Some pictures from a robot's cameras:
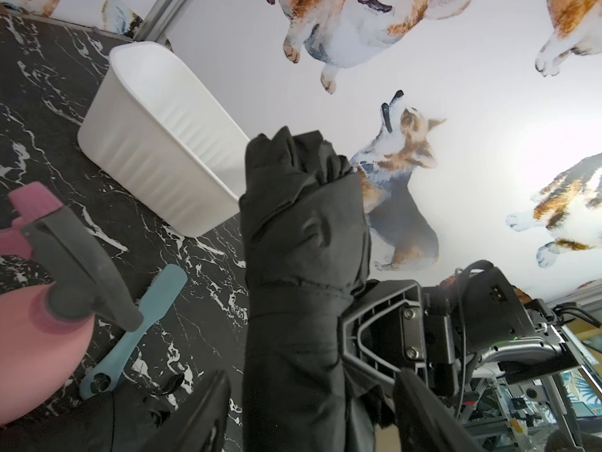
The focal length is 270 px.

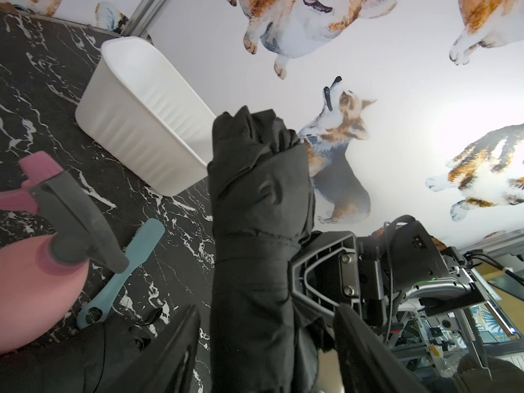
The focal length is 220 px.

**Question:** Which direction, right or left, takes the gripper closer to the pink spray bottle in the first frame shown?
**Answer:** left

